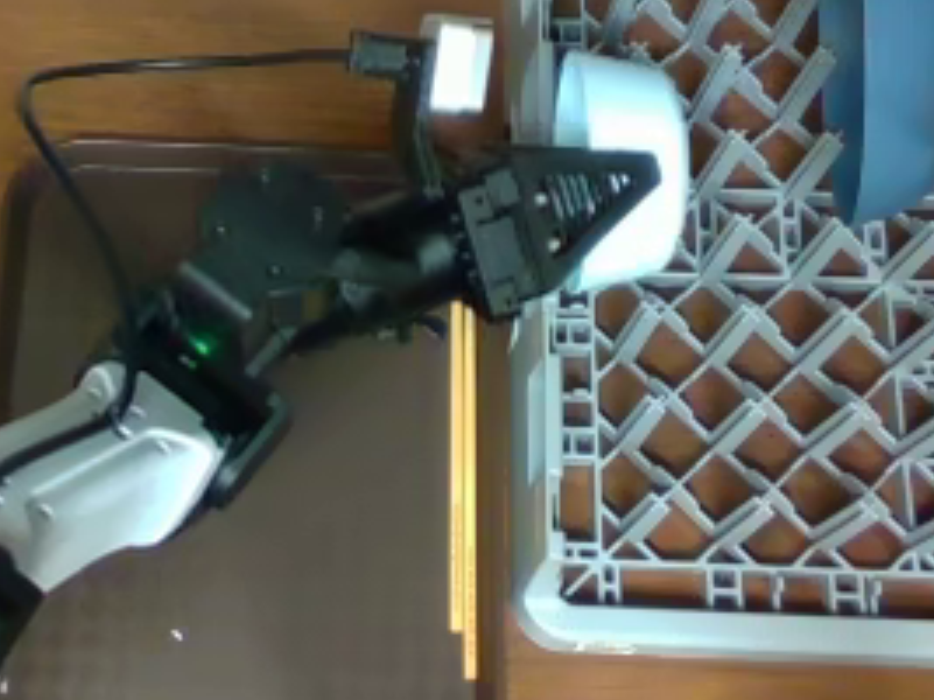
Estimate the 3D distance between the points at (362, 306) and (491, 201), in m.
0.073
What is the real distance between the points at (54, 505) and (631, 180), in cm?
31.4
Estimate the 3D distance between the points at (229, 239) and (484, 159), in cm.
13.0
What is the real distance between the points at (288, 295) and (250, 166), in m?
0.054
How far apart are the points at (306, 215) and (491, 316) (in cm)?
10.8
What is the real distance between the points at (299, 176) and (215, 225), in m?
0.038
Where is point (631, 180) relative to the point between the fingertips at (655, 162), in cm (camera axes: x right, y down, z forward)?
-1.2, 0.8, -0.4
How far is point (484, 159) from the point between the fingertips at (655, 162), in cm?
8.8
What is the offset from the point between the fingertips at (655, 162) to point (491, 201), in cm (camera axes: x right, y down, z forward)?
-8.2, 2.1, -5.7
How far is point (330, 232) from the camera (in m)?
0.608
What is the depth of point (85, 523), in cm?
56.0
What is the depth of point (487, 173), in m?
0.655
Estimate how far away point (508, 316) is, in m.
0.666
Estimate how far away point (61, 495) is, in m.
0.544
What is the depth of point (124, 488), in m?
0.580
